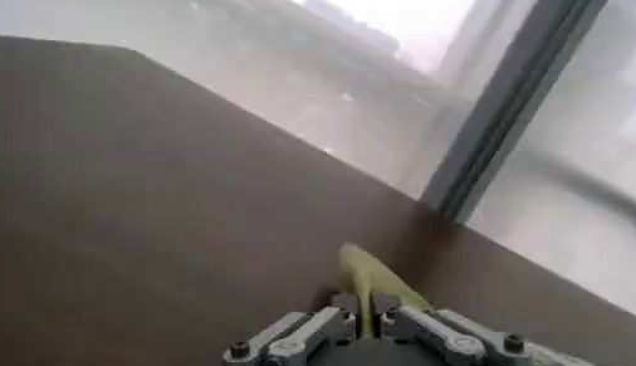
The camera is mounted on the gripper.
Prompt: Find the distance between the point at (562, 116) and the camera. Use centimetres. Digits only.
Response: 70.4

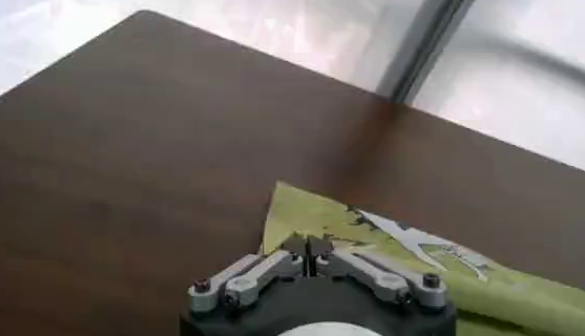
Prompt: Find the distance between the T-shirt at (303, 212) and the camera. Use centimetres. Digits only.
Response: 33.6

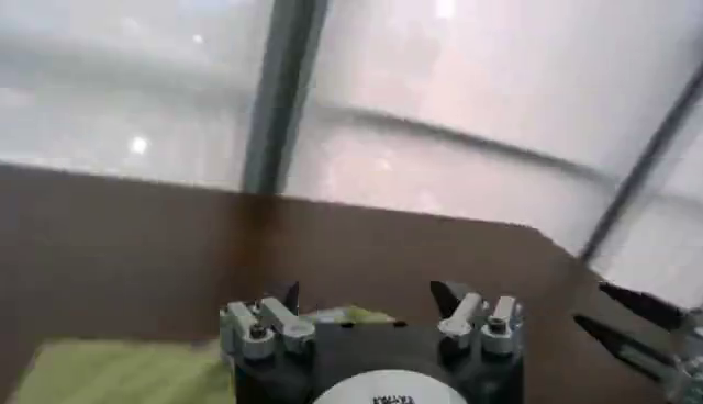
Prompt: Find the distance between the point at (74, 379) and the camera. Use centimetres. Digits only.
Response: 24.7

